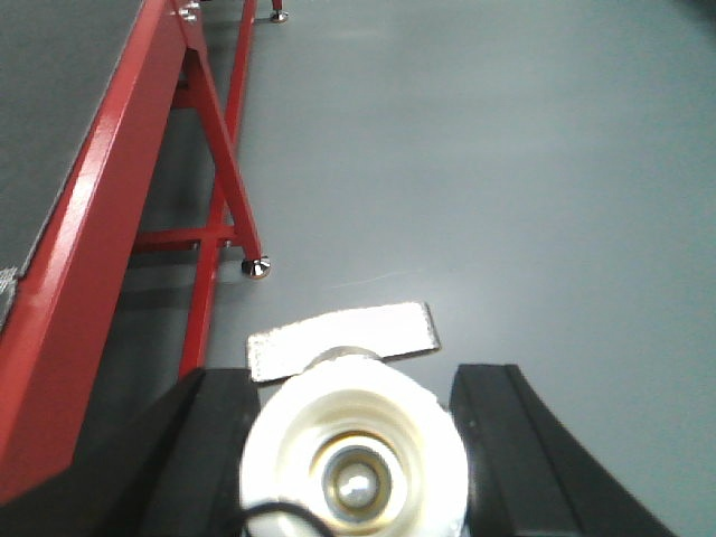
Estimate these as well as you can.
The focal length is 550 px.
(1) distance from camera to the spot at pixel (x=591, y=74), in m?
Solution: Estimated at 1.92 m.
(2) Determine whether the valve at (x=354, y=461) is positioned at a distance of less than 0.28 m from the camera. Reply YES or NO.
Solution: YES
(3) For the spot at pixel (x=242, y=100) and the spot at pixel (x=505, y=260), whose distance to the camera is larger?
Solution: The spot at pixel (x=242, y=100), by depth.
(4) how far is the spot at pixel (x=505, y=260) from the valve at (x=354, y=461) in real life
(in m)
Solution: Looks like 1.39 m.
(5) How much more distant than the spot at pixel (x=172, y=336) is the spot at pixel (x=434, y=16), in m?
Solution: Around 0.84 m, I think.
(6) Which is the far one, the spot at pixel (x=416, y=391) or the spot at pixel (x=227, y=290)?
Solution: The spot at pixel (x=227, y=290) lies farther out.
